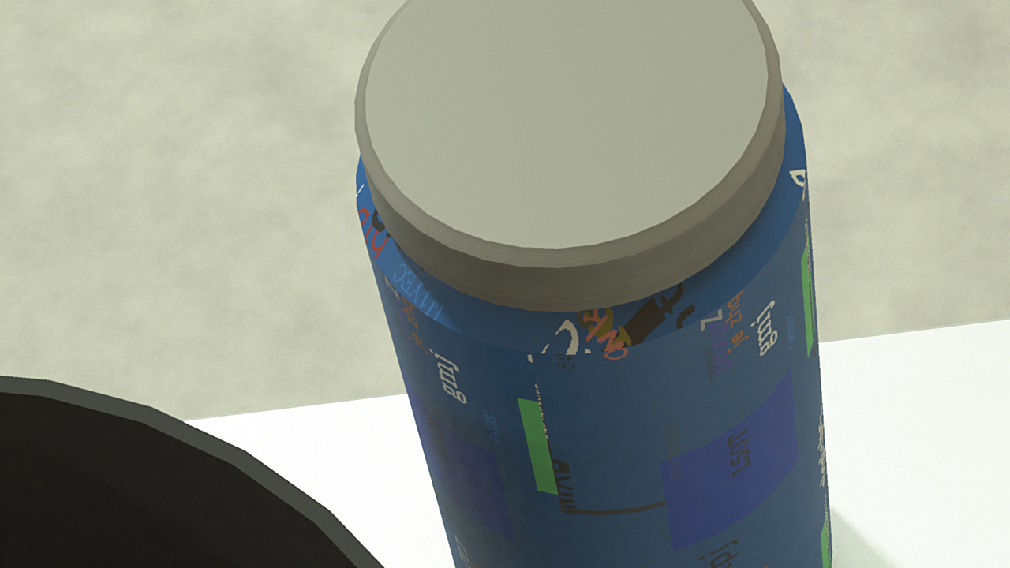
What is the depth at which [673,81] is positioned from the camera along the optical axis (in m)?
0.434

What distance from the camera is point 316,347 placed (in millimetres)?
1539

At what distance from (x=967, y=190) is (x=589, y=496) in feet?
3.632

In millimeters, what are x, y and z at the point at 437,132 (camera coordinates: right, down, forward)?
(-10, -22, 434)

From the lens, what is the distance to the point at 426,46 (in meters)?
0.443

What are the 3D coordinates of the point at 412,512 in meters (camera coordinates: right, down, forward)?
(-0.018, 0.044, 0.568)

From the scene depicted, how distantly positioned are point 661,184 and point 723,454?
60mm

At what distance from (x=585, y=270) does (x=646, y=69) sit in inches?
1.37

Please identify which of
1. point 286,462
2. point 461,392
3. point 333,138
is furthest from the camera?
point 333,138

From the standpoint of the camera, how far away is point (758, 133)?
42.7 cm

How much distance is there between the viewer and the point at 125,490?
0.468m

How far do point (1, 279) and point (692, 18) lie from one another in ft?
3.900

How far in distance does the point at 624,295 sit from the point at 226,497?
0.237 ft

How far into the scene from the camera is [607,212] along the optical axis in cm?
42.2

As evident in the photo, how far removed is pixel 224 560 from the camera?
0.472 m

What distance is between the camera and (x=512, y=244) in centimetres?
42.0

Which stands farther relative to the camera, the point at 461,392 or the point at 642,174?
the point at 461,392

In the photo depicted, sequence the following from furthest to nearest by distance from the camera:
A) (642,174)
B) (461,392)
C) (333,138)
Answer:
(333,138)
(461,392)
(642,174)

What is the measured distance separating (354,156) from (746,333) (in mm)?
1173

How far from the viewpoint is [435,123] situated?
435 millimetres

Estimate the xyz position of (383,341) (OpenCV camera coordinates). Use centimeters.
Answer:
(-6.3, 3.0, 153.6)

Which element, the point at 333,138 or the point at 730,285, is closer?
the point at 730,285
